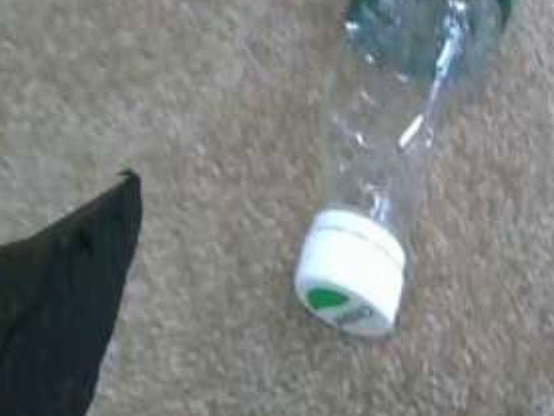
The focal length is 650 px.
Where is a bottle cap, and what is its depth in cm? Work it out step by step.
Position in the image: (348, 281)
Edges: (300, 259), (403, 285)
Apparent size = sqrt((403 - 300)^2 + (285 - 259)^2) = 106 px
Real size: about 3.1 cm
Distance = focal length * real size / apparent size = 650 * 3.1 / 106 = 19.0 cm
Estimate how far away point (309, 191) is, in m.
0.237
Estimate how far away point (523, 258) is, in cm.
23.2
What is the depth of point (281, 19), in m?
0.275
